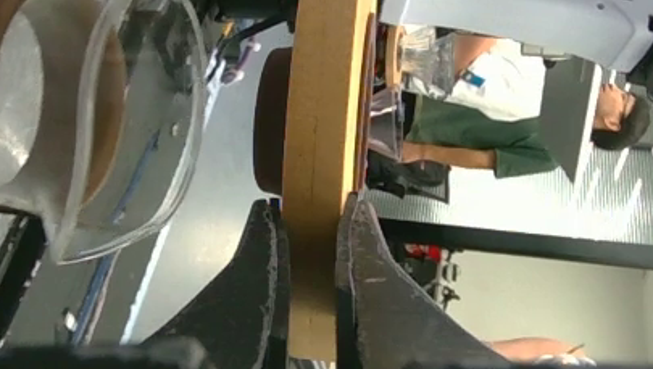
Seen from the camera, which is farther off, the spot at x=10, y=274 or the spot at x=468, y=4?
The spot at x=468, y=4
In this image, which is closer: the spot at x=271, y=219 or the spot at x=469, y=184?
The spot at x=271, y=219
please estimate depth for the spot at x=518, y=7
Approximately 49.2 cm
Distance from camera: which is greater, the spot at x=611, y=289 or the spot at x=13, y=213?
The spot at x=611, y=289
